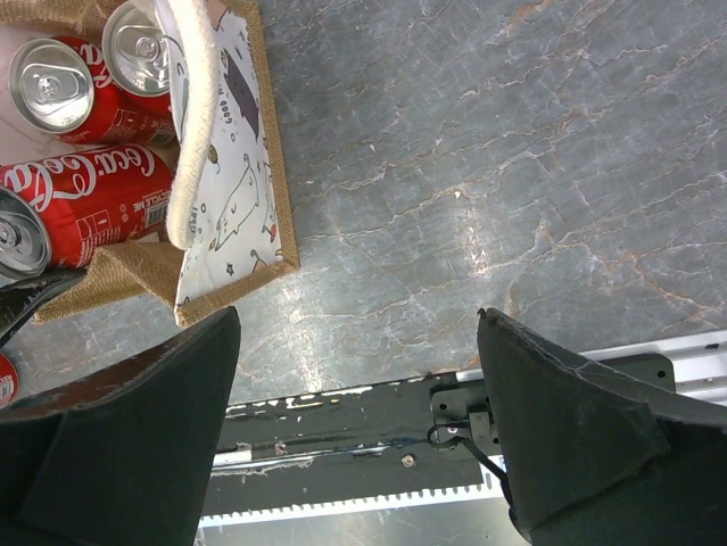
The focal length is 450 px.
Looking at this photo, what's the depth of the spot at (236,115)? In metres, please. 0.28 m
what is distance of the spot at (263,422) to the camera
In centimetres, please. 43 cm
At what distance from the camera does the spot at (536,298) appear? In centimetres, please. 37 cm
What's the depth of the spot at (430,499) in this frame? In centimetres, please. 42 cm
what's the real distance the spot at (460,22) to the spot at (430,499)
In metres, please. 0.42 m
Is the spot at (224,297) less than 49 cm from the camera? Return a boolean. true
